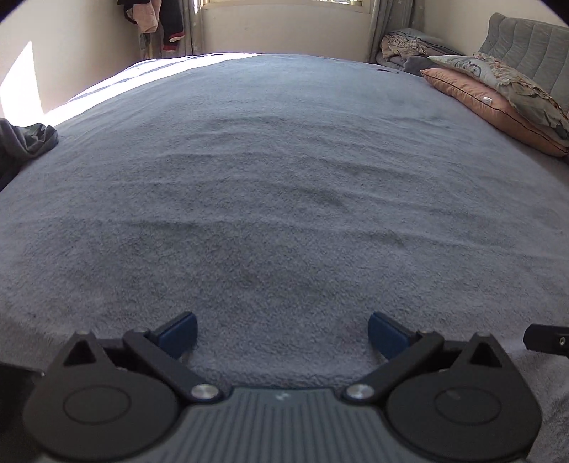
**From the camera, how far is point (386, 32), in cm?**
156.2 centimeters

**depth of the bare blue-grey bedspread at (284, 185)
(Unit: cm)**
24.9 centimeters

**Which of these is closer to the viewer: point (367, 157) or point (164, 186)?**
point (164, 186)

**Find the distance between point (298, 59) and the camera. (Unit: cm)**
99.0 centimeters

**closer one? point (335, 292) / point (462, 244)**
point (335, 292)

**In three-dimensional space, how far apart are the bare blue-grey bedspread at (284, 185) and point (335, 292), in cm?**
12.3 centimeters

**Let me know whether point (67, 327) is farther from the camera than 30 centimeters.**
nope

